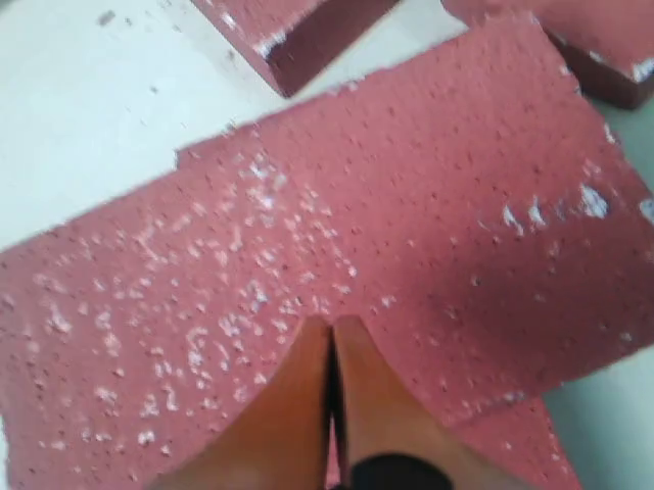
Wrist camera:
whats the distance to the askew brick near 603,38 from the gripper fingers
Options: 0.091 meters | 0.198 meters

0.198 meters

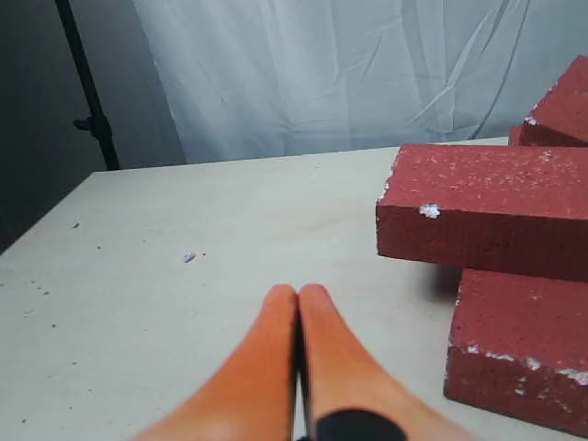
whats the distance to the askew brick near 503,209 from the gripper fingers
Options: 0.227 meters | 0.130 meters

0.227 meters

